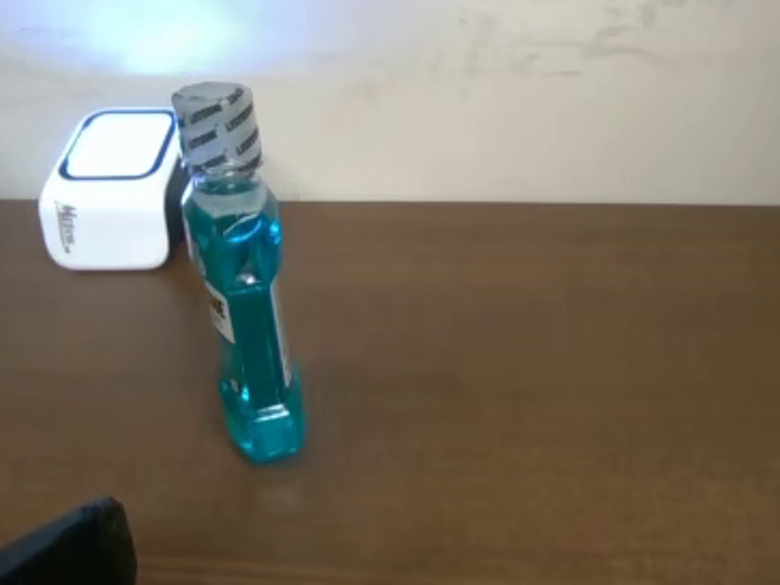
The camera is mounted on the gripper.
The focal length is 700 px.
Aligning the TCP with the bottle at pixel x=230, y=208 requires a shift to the left.
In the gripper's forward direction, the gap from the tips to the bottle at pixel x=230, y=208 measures 19 cm.
